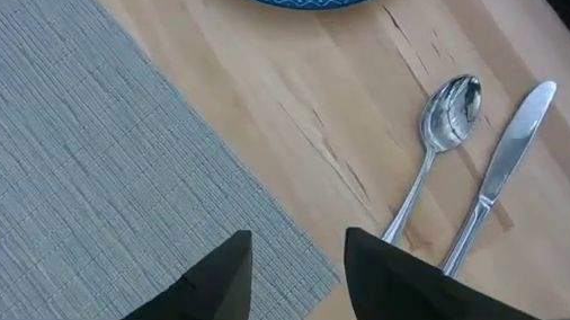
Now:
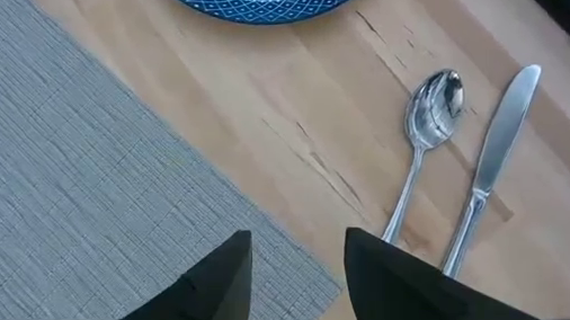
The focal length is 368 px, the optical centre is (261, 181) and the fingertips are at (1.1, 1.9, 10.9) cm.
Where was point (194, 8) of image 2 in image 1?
out of view
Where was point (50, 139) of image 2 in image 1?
[61, 98]
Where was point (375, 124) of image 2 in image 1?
[390, 121]
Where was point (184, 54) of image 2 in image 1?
[207, 29]
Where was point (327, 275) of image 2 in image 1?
[327, 264]
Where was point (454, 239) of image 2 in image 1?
[454, 243]
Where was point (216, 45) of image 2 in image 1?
[242, 25]
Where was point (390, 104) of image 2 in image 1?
[407, 103]
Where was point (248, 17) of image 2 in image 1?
out of view
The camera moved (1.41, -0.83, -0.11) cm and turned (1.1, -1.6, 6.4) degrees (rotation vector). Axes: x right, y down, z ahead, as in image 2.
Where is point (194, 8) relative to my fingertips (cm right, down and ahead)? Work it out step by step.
In image 1: out of view, so can't triangulate
Estimated depth ≈ 28.3 cm
Right of the camera = (x - centre x) × depth / focal length = (194 - 261) × 28.3 / 368 = -5.2 cm
Down from the camera = (y - centre y) × depth / focal length = (8 - 181) × 28.3 / 368 = -13.3 cm
From the fingertips = (right, down, depth) - fingertips = (-5.2, -13.3, 28.3) - (1.1, 1.9, 10.9) = (-6.3, -15.2, 17.4) cm
Between the fingers? no
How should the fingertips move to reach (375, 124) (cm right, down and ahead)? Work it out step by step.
In image 1: (390, 121)
Lens distortion: small
Without the rotation = (390, 121) rotated by (-1.1, 1.6, -6.4) degrees = (394, 113)
Disparity in x = 394 - 375 = 19 px
Pixels from centre = 394 - 261 = 133 px
Depth = (focal length × move right - pixels from centre × move ahead) / disparity = (368 × 1.41 - 133 × (-0.11)) / 19 = (518.88 - (-14.63)) / 19 = 533.51 / 19 = 28.1 cm
Right of the camera = (x - centre x) × depth / focal length = (375 - 261) × 28.1 / 368 = 8.7 cm
Down from the camera = (y - centre y) × depth / focal length = (124 - 181) × 28.1 / 368 = -4.4 cm
From the fingertips = (right, down, depth) - fingertips = (8.7, -4.4, 28.1) - (1.1, 1.9, 10.9) = (7.6, -6.3, 17.2) cm
Between the fingers? no
